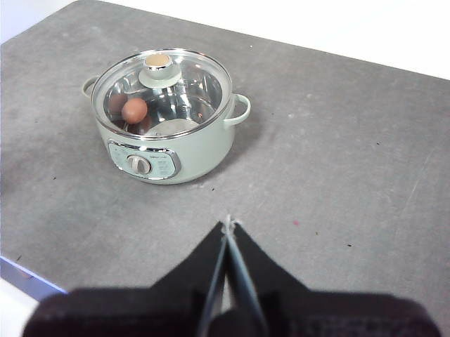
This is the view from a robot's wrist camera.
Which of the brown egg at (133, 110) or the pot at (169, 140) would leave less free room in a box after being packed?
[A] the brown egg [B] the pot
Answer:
B
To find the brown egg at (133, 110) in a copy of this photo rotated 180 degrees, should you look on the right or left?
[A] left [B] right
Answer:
B
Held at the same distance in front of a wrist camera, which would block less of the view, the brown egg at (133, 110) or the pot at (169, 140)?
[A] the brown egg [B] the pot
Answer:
A
